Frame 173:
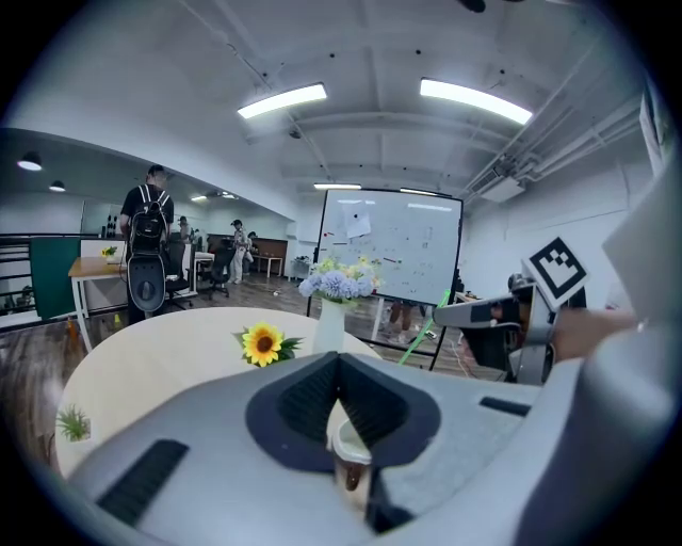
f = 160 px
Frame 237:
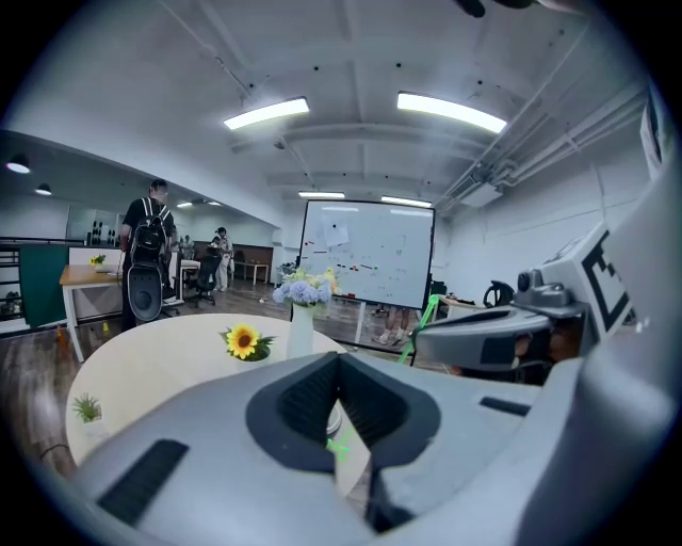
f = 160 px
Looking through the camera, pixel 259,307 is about 2.99 metres away.
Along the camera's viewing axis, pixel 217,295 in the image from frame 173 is 2.56 metres out.
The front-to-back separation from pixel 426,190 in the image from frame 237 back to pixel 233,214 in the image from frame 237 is 0.94 metres.
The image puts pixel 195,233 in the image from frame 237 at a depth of 3.90 metres.
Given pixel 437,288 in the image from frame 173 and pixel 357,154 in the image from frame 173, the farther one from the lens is pixel 357,154 in the image from frame 173.
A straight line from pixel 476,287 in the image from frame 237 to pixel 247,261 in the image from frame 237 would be 6.40 metres long.
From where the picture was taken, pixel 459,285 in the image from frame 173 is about 3.96 metres away.
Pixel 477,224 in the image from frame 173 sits 3.55 metres from the camera.
